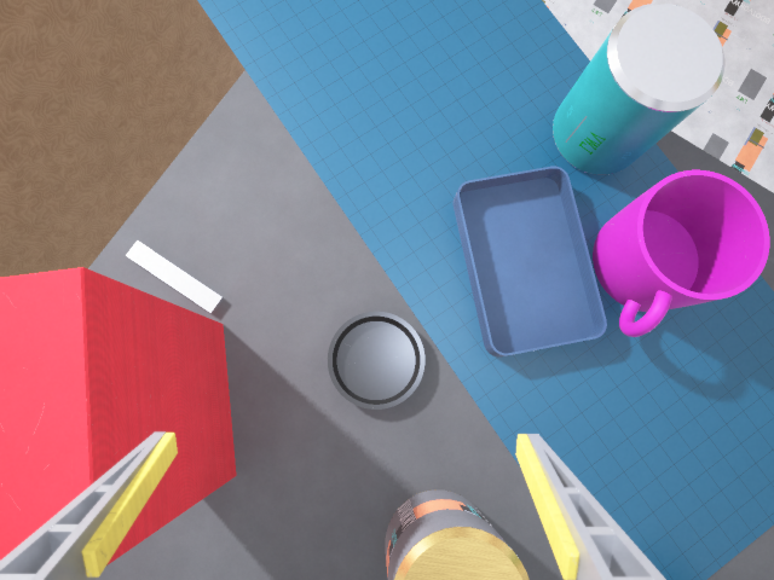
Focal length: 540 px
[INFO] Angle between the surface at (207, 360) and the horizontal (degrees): 90°
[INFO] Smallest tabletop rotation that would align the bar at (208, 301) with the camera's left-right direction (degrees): 33°
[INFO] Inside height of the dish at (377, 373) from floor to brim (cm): 1cm
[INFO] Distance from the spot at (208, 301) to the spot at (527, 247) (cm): 25cm
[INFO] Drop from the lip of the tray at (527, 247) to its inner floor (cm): 2cm
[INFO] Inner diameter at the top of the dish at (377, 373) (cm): 6cm
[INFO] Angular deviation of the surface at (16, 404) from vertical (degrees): 90°
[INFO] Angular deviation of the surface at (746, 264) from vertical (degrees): 1°
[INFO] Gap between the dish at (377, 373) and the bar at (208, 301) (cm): 9cm
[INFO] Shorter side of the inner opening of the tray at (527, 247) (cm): 8cm
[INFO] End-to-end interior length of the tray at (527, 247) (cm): 13cm
